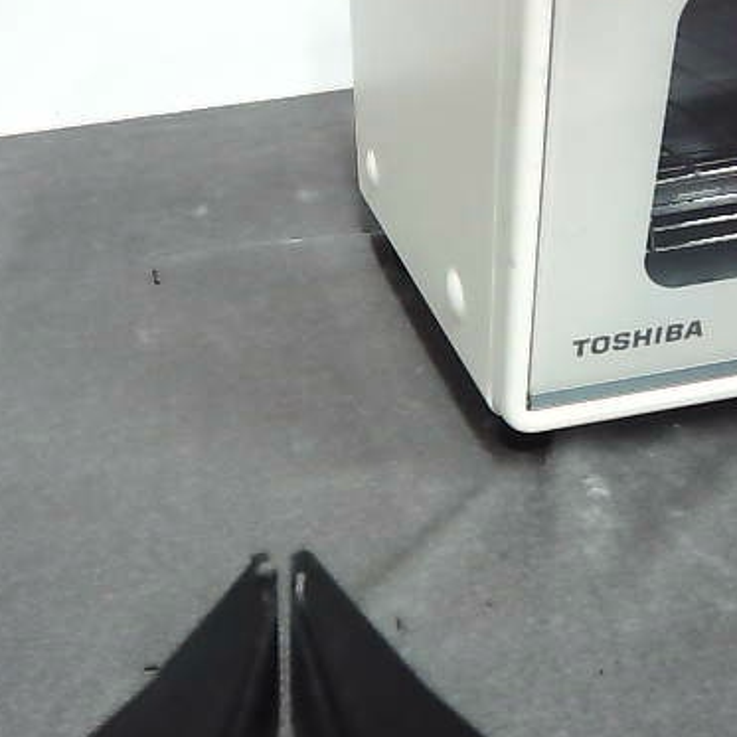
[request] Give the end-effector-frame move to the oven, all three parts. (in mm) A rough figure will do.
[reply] right: 88 millimetres, up: 55 millimetres, forward: 125 millimetres
